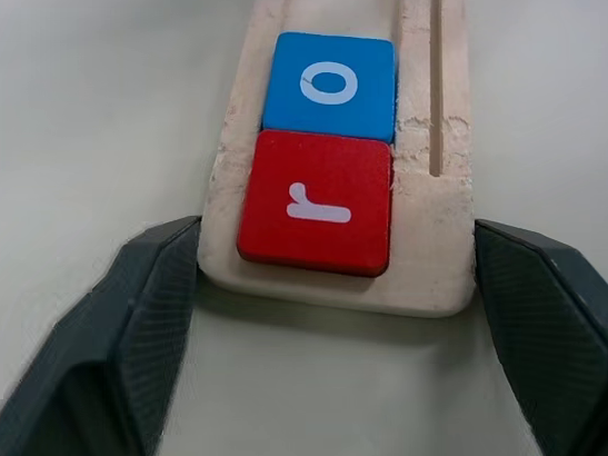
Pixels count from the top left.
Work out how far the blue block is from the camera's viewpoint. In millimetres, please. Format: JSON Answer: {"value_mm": 106}
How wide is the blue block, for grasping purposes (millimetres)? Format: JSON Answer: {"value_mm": 31}
